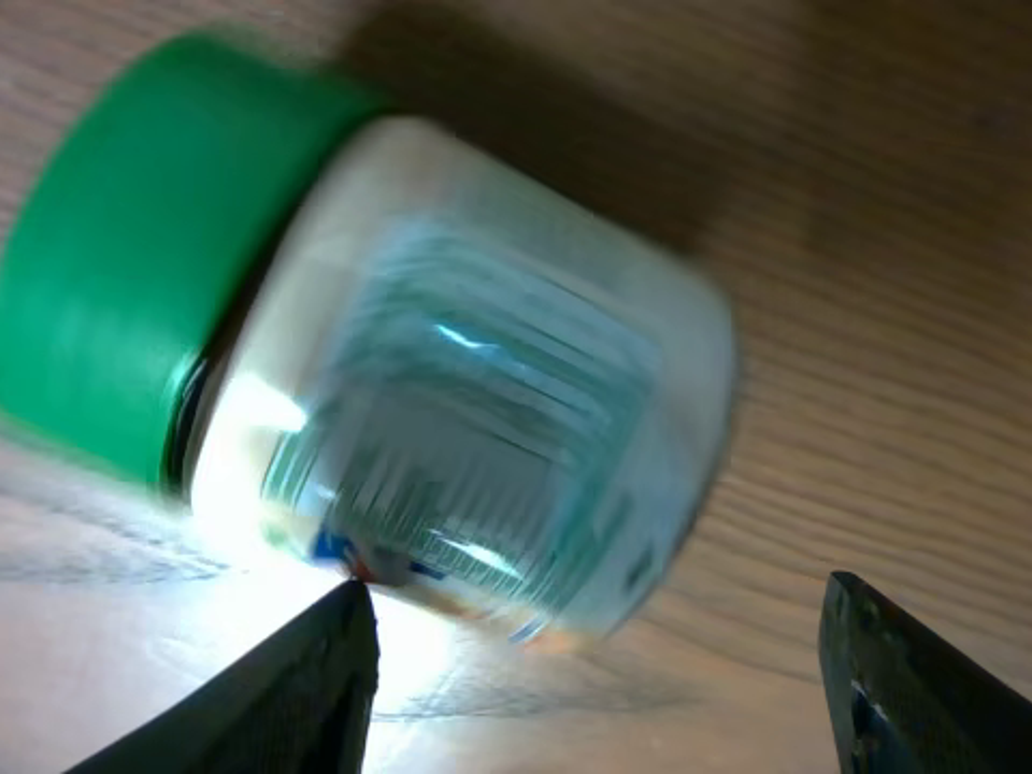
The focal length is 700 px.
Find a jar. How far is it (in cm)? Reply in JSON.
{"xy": [323, 325], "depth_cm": 8.8}
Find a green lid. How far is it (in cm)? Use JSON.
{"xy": [185, 168], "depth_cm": 9.1}
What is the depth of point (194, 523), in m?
0.151
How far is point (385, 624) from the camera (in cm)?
16.2
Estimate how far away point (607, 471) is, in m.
0.098
